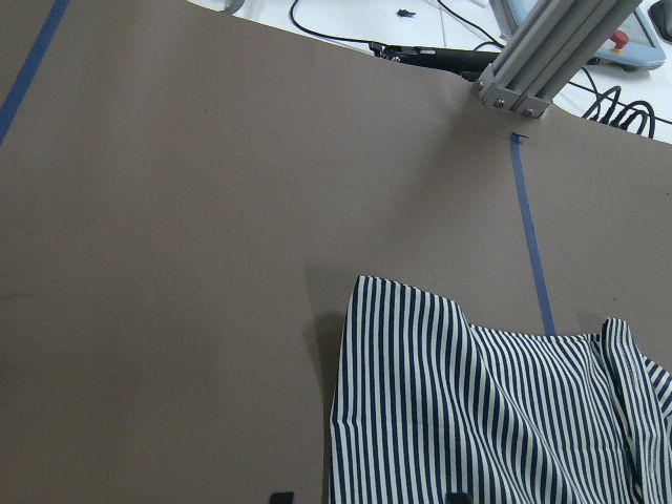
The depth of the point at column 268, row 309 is 0.311 m.
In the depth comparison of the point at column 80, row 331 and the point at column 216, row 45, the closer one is the point at column 80, row 331.
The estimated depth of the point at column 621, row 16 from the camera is 0.388 m.
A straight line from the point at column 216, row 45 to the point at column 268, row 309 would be 0.236 m long.
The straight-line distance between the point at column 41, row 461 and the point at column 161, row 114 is 0.236 m.
